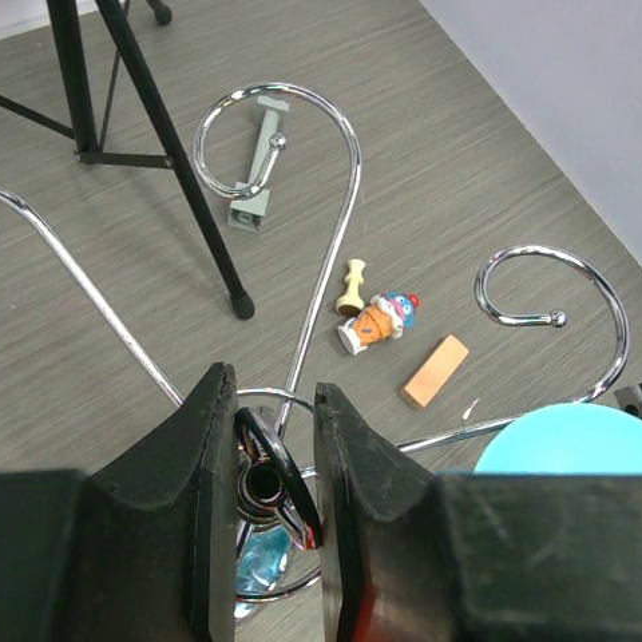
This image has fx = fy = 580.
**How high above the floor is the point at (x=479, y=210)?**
0.0 centimeters

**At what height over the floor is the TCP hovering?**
33.7 centimeters

